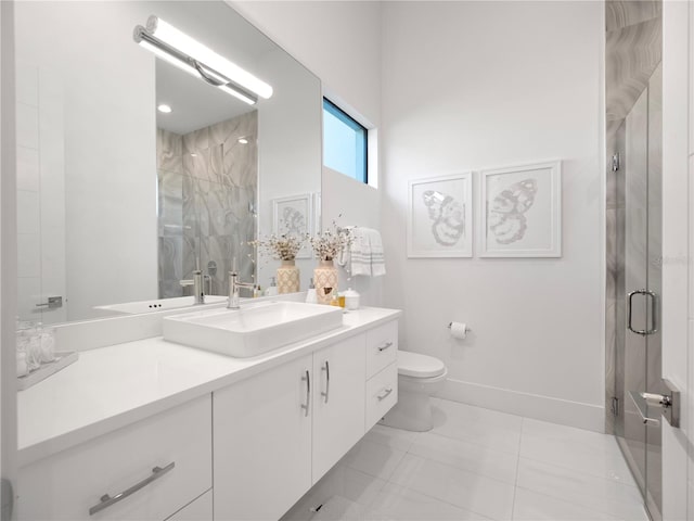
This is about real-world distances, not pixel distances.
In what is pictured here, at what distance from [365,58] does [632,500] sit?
3.15 metres

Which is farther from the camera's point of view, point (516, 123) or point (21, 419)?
point (516, 123)

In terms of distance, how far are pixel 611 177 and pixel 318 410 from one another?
83.7 inches

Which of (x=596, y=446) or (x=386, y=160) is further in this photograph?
(x=386, y=160)

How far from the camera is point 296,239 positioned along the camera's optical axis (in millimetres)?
1851

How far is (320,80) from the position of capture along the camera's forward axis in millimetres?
2016

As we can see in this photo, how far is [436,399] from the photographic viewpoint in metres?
2.51

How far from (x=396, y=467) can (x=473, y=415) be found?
0.85 metres

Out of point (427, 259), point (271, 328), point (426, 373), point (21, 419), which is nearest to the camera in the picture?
point (21, 419)

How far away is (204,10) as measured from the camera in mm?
1358

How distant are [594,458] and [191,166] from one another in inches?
101

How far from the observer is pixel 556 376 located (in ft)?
7.08

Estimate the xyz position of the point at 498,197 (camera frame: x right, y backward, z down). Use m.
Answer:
(1.09, -2.31, -0.46)

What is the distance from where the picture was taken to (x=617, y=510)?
1.43m

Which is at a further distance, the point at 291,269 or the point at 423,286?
the point at 423,286

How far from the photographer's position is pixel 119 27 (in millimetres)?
1102

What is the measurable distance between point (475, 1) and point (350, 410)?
2914 millimetres

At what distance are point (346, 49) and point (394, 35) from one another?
0.71 meters

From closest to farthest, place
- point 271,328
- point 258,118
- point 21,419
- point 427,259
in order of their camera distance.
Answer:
point 21,419 → point 271,328 → point 258,118 → point 427,259

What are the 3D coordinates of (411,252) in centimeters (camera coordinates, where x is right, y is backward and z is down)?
(53, -263, -7)

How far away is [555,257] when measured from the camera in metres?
2.14

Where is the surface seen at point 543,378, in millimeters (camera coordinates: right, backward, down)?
(1347, -2195, 805)

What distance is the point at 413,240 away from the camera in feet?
8.65
